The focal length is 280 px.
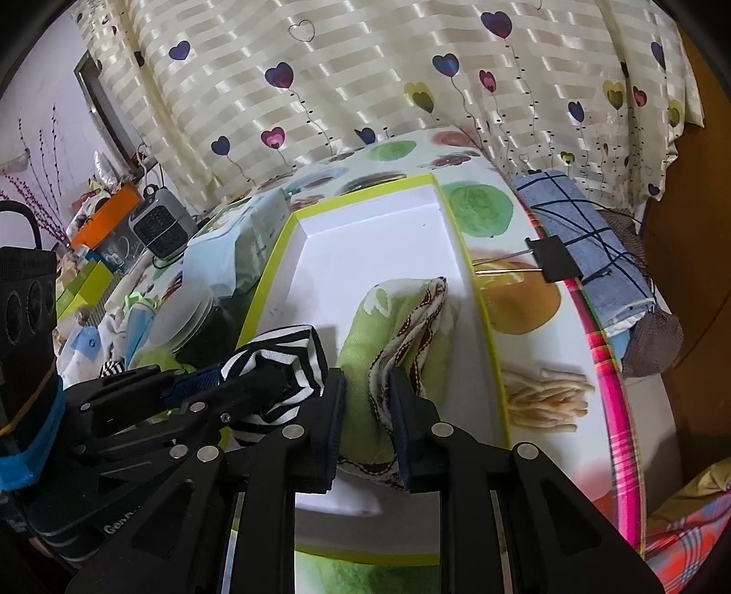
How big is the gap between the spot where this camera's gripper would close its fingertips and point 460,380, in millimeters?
53

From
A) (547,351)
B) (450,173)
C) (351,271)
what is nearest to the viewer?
(547,351)

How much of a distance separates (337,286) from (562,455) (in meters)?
0.197

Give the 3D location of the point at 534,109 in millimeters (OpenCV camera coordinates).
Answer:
(358, -414, 398)

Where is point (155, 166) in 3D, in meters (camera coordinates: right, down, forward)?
(-0.597, -0.401, 0.565)

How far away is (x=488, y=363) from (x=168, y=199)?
1.755 ft

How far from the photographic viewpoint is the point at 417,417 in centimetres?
8.5

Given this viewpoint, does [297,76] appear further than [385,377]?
Yes

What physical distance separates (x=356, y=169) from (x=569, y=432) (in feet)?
1.396

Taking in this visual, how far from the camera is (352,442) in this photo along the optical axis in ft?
0.343

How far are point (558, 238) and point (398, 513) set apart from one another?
223 millimetres

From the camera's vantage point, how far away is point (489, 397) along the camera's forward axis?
0.128m

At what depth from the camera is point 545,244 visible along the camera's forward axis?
18.5 centimetres

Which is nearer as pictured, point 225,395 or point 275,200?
point 225,395

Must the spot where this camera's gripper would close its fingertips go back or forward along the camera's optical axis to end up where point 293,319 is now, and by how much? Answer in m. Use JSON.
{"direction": "forward", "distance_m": 0.090}

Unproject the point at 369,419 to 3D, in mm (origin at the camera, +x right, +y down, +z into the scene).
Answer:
(3, 47, 111)

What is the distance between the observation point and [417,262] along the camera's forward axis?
21.5cm

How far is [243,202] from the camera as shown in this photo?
0.963ft

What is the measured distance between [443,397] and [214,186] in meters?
0.705

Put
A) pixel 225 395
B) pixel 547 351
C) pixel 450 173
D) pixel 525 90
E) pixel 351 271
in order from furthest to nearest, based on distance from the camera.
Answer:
pixel 525 90
pixel 450 173
pixel 351 271
pixel 547 351
pixel 225 395

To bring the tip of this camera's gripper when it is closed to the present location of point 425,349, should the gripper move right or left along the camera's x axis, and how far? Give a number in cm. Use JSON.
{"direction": "right", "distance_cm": 2.9}

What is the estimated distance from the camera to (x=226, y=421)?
0.335ft

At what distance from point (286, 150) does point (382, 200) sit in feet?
1.284

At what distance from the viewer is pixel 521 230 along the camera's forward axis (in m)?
0.204

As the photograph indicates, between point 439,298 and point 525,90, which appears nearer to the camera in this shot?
point 439,298

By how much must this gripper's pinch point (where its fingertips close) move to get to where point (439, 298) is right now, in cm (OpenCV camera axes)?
(3.7, -4.1, 1.0)

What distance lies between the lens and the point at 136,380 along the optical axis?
111mm
